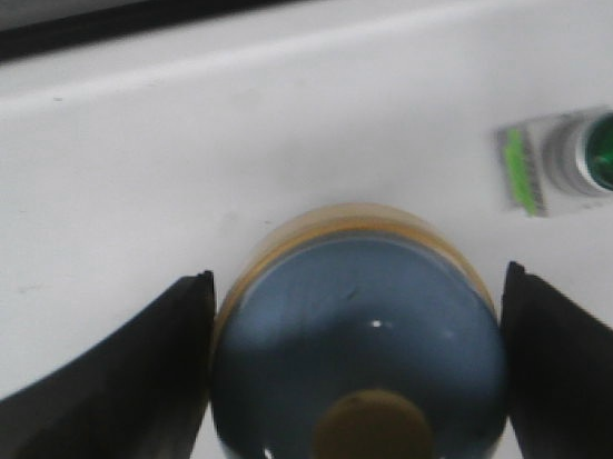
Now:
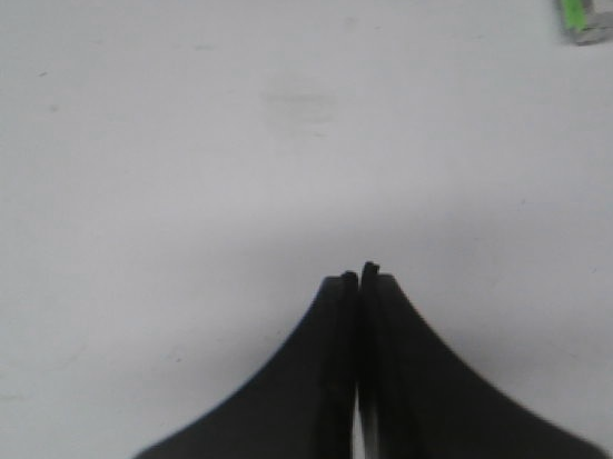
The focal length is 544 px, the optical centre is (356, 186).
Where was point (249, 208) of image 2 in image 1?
out of view
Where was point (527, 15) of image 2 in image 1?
[465, 175]
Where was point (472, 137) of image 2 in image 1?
hidden
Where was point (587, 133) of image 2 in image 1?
hidden
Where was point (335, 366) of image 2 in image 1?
on the gripper
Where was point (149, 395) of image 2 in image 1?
out of view
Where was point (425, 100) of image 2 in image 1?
hidden
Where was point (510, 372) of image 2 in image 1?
out of view
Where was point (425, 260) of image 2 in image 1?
out of view
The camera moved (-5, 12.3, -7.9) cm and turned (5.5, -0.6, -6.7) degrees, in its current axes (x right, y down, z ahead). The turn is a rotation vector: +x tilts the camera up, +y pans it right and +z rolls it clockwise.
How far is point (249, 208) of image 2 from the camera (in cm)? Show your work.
Match in image 1: out of view, so can't triangulate
Depth ~ 28.7 cm
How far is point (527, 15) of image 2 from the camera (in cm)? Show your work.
Match in image 1: (465, 175)
Lens distortion: small
Without the rotation = (465, 175) rotated by (-5.5, 0.6, 6.7) degrees = (469, 240)
Shift in y = 240 - 15 = 225 px
Pixels from centre = 240 - 186 = 54 px
Depth = (focal length * move down - pixels from centre * move ahead) / shift = (544 * 12.3 - 54 * (-7.9)) / 225 = (6691.2 - (-426.6)) / 225 = 7117.8 / 225 = 31.6 cm
